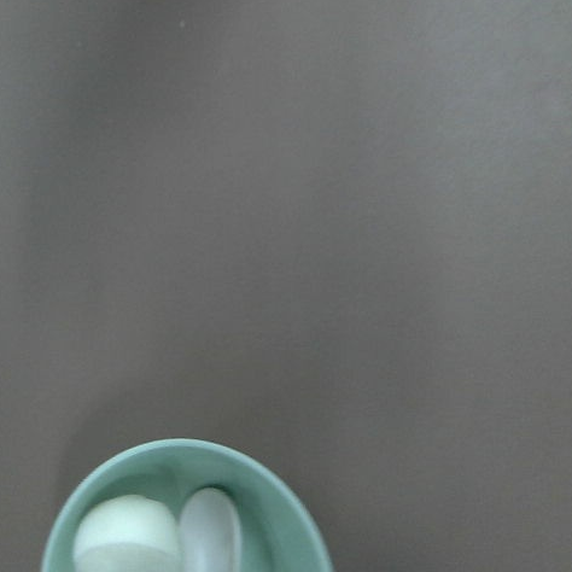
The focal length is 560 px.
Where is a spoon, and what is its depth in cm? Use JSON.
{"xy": [211, 530], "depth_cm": 29.6}
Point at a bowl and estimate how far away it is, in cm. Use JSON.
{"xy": [296, 524], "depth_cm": 24.6}
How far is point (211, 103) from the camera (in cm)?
34.7
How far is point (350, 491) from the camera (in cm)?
28.7
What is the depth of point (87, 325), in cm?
33.8
